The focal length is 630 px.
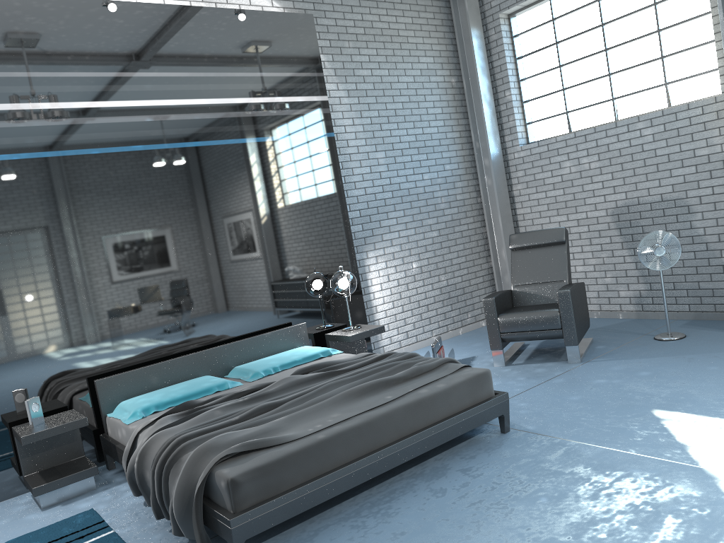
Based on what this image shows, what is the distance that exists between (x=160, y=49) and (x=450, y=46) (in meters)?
3.56

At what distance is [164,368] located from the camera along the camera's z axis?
4869 millimetres

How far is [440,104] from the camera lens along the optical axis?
7163mm

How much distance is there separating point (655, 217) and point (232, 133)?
13.4 feet

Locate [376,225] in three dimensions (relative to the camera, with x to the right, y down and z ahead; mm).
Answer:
(151, -476, 6543)

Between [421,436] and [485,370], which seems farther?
[485,370]

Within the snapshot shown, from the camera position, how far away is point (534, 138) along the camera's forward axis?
23.8 ft

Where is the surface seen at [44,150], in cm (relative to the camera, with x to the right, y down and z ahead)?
(-231, -88, 456)

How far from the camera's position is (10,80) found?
14.6 ft

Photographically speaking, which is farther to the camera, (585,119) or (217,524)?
(585,119)

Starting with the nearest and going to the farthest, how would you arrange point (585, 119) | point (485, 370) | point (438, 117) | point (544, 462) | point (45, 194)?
point (544, 462) → point (485, 370) → point (45, 194) → point (585, 119) → point (438, 117)

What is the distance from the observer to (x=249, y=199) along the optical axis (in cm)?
552

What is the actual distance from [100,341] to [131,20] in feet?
8.34

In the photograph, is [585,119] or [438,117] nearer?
[585,119]

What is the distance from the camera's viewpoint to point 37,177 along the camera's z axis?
4530 mm

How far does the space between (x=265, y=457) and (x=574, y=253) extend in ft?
16.0

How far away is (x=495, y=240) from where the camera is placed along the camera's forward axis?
7448mm

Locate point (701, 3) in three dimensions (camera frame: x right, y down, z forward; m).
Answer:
(3.03, -2.39, 5.60)

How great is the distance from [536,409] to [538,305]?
1.61 meters

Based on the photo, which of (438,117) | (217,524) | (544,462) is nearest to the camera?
(217,524)

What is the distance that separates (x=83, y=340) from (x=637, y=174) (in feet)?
17.1

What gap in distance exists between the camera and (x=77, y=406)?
462 centimetres

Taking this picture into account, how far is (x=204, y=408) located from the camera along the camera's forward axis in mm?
3951
